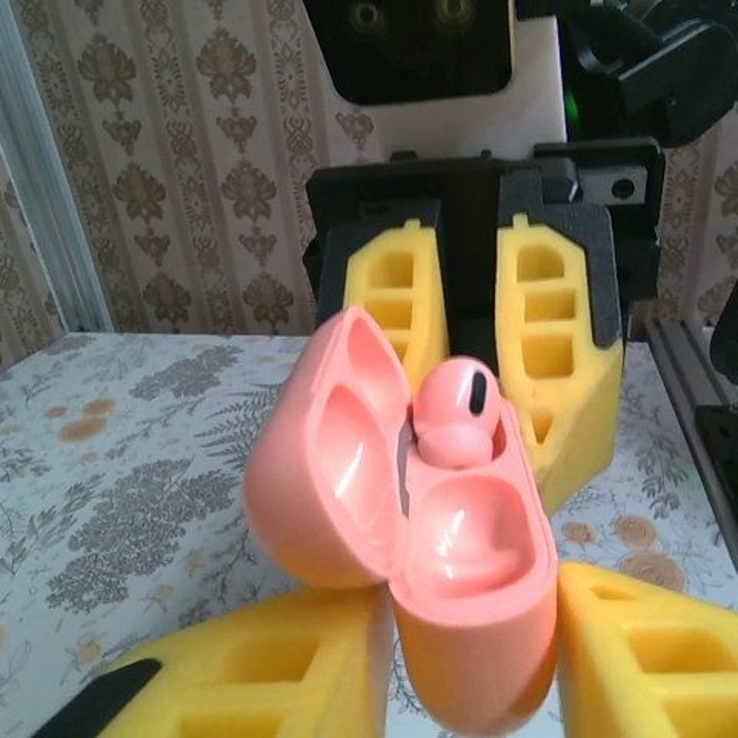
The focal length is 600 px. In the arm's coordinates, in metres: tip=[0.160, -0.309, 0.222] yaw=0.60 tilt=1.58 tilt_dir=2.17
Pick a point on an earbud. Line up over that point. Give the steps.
Earbud: at (457, 408)
Where the gripper would land: (471, 589)
Gap right in the picture: about -0.001 m
Gap up in the picture: about 0.015 m
Picture right, in the arm's axes = (cos(yaw), sin(yaw)) = (cos(0.60), sin(0.60)) = (0.825, 0.565)
Picture up, in the arm's axes = (-sin(yaw), cos(yaw)) = (-0.565, 0.825)
Move = gap right * picture right + gap up * picture up = -0.001 * (0.825, 0.565) + 0.015 * (-0.565, 0.825) = (-0.009, 0.012) m
Target = tip + move = (0.160, -0.309) + (-0.009, 0.012) = (0.151, -0.297) m
Length of the move = sqrt((-0.009)^2 + 0.012^2) = 0.015 m
Lined up before moving (within 0.02 m)? 0.015 < 0.02, so yes
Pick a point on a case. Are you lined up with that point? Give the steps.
Case: at (497, 572)
Where the gripper would land: (471, 589)
Gap right in the picture: about 0.004 m
Gap up in the picture: about -0.011 m, ignoring height (the point only appears above the landing spot because of the viewpoint)
Picture right, in the arm's axes = (cos(yaw), sin(yaw)) = (cos(0.60), sin(0.60)) = (0.825, 0.565)
Picture up, in the arm's axes = (-sin(yaw), cos(yaw)) = (-0.565, 0.825)
Move = gap right * picture right + gap up * picture up = 0.004 * (0.825, 0.565) + (-0.011) * (-0.565, 0.825) = (0.010, -0.007) m
Target = tip + move = (0.160, -0.309) + (0.010, -0.007) = (0.170, -0.316) m
Length of the move = sqrt(0.010^2 + (-0.007)^2) = 0.012 m
Lined up (within 0.02 m)? 0.012 < 0.02, so yes
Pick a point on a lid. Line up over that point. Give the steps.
Lid: at (323, 483)
Where the gripper would land: (471, 589)
Gap right in the picture: about -0.014 m
Gap up in the picture: about -0.020 m, ignoring height (the point only appears above the landing spot because of the viewpoint)
Picture right, in the arm's axes = (cos(yaw), sin(yaw)) = (cos(0.60), sin(0.60)) = (0.825, 0.565)
Picture up, in the arm's axes = (-sin(yaw), cos(yaw)) = (-0.565, 0.825)
Move = gap right * picture right + gap up * picture up = -0.014 * (0.825, 0.565) + (-0.020) * (-0.565, 0.825) = (0.000, -0.024) m
Target = tip + move = (0.160, -0.309) + (0.000, -0.024) = (0.160, -0.333) m
Length of the move = sqrt(0.000^2 + (-0.024)^2) = 0.024 m
Lined up before moving (within 0.02 m)? 0.024 >= 0.02, so no
